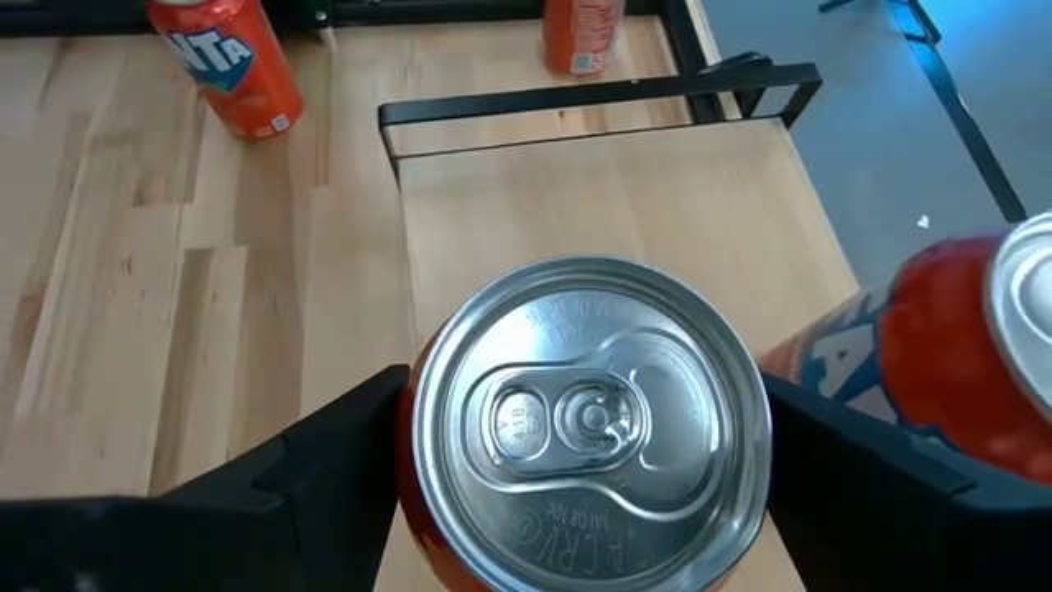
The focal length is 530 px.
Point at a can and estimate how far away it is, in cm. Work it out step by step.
Location: (585, 413)
Edge pixels: (400, 424), (770, 424)
Span in pixels = 770 - 400 = 370 px
True span ≈ 5.7 cm
Distance from the camera = focal length × true span / span in pixels = 530 × 5.7 / 370 = 8.2 cm
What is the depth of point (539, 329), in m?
0.09
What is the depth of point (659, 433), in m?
0.08
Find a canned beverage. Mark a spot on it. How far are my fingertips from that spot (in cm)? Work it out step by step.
Where the fingertips would meet: pixel (586, 386), depth ≈ 10.9 cm
Canned beverage: pixel (582, 30), depth ≈ 42.4 cm
Forward = object depth - fingertip depth = 42.4 - 10.9 = 31.5 cm
Right of the fingertips ≈ 2.8 cm
Down from the fingertips ≈ -23.0 cm
Distance = √(forward² + right² + down²) = √(31.5² + 2.8² + (-23.0)²) = 39.1 cm
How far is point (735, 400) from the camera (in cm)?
8.4
